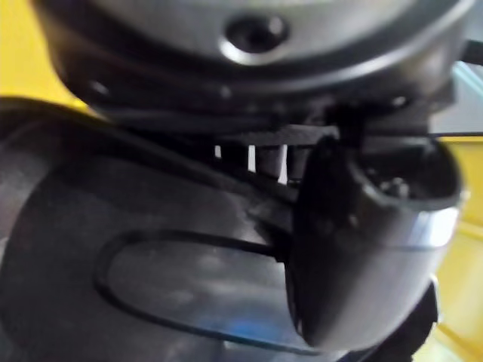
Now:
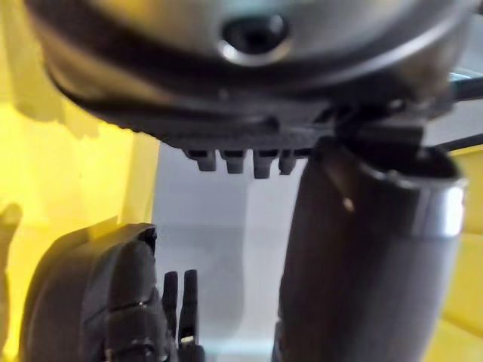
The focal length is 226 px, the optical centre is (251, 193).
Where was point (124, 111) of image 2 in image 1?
on the gripper
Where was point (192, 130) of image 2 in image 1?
on the gripper
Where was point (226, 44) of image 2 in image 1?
moved
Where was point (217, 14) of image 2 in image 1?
moved
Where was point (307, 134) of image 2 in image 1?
on the gripper
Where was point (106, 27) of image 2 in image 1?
on the gripper
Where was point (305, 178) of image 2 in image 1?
on the gripper
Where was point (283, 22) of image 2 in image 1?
moved
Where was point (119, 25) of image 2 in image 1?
on the gripper
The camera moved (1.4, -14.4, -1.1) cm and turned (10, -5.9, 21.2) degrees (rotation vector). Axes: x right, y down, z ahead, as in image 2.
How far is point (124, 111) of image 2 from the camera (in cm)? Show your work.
In image 1: it moves with the camera, so can't triangulate
Depth ~ 5.5 cm
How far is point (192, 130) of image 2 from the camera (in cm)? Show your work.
In image 1: it moves with the camera, so can't triangulate
Depth ~ 6.2 cm
